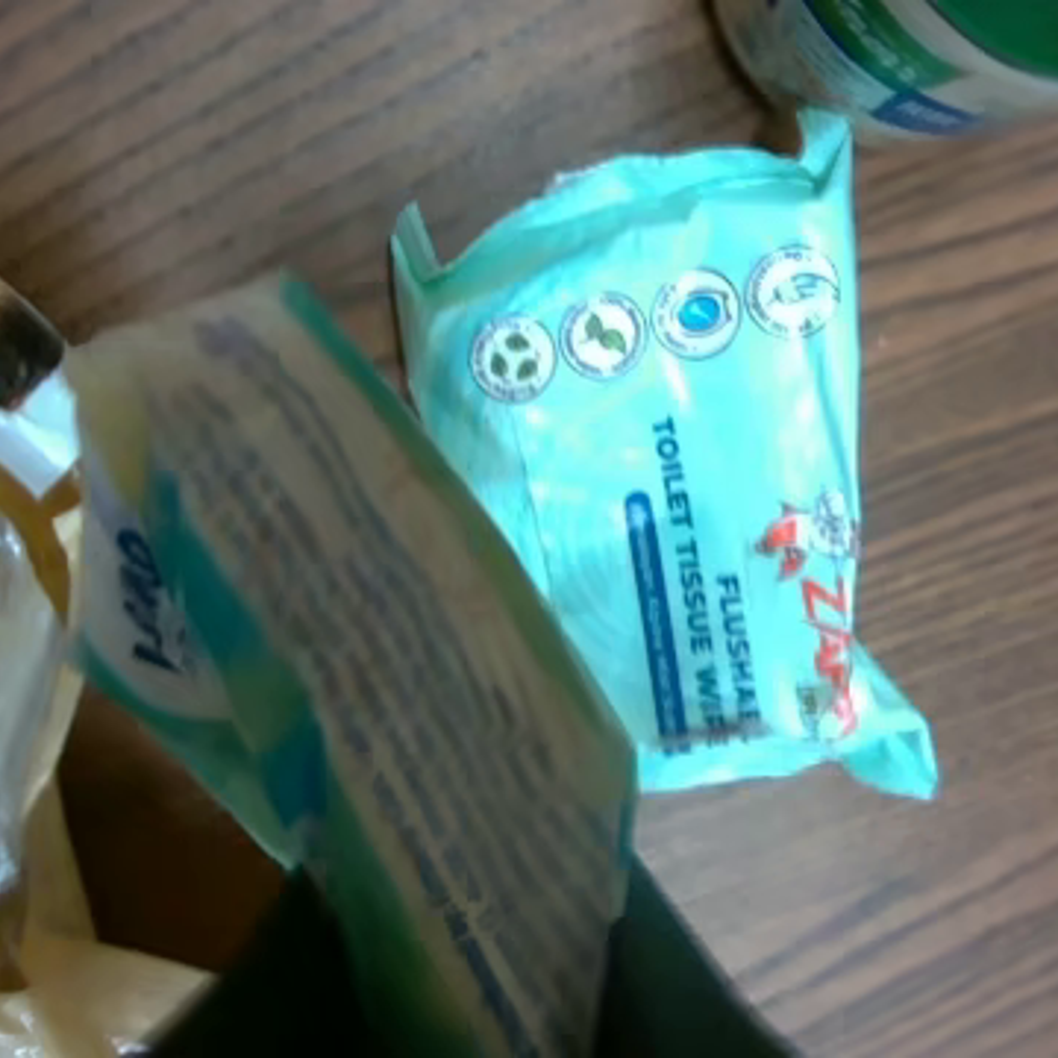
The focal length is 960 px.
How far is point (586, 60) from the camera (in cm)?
16.6
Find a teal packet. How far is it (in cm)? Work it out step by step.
Position in the image: (633, 333)
Edge pixels: (615, 159), (700, 783)
Span in the image = sqrt((700 - 615)^2 + (783 - 159)^2) = 630 px
Real span: about 10.6 cm
Depth = focal length * real span / span in the image = 960 * 10.6 / 630 = 16.2 cm
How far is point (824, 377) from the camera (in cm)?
15.4
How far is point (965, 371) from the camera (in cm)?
18.4
